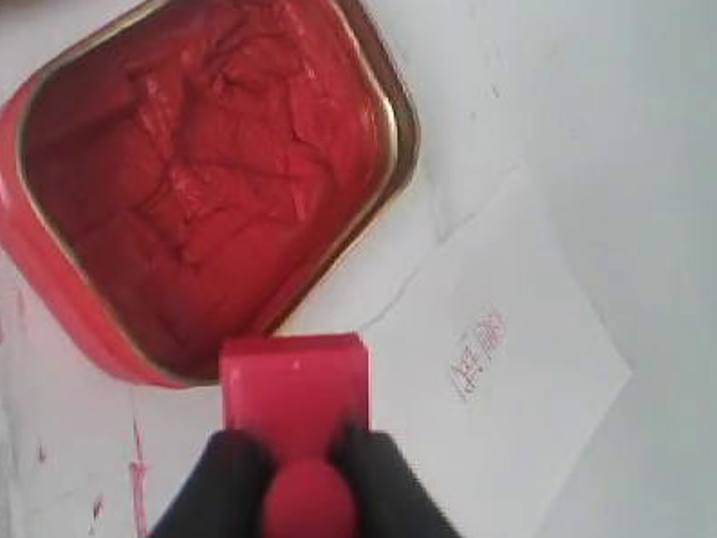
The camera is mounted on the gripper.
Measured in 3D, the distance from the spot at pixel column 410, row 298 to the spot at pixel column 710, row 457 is 233 mm.
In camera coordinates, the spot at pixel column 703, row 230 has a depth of 497 mm.
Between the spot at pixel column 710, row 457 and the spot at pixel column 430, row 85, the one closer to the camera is the spot at pixel column 430, row 85.
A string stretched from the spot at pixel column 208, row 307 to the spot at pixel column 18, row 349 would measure 46 mm.
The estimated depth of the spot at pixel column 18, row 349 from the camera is 190 mm.
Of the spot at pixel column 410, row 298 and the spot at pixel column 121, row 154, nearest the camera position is the spot at pixel column 121, row 154.
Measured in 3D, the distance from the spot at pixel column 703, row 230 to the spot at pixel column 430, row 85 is 239 mm.
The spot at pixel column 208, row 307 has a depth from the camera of 216 mm.
